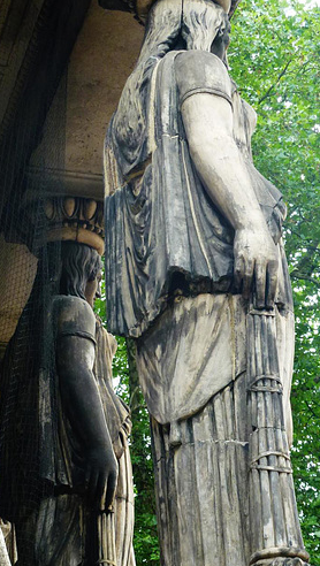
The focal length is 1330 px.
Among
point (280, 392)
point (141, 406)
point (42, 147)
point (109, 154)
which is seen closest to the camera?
point (280, 392)

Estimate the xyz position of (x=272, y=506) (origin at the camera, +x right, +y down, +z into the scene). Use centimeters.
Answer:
(46, 91, 541)

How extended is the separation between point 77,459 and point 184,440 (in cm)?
236

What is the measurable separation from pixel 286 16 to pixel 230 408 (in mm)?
13821

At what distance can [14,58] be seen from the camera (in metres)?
8.87

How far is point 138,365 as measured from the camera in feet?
20.8

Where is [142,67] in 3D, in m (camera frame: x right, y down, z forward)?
(-0.09, -1.12, 6.92)

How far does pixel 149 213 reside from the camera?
6505mm

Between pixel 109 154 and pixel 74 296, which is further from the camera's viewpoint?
pixel 74 296

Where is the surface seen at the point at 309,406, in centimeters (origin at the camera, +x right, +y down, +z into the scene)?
(179, 149, 1599)

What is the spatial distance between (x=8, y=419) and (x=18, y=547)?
786 mm

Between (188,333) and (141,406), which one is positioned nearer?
(188,333)

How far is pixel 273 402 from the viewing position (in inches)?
224

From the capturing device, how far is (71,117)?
9.20 m

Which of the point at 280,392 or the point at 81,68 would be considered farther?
the point at 81,68

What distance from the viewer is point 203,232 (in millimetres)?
6204

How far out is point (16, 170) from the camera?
8953 millimetres

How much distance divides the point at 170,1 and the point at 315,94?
1166cm

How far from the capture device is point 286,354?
6.18 m

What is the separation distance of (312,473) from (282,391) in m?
9.74

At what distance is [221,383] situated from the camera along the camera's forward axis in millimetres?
5940

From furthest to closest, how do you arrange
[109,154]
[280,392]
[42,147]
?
[42,147] > [109,154] > [280,392]

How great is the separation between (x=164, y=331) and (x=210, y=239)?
482mm
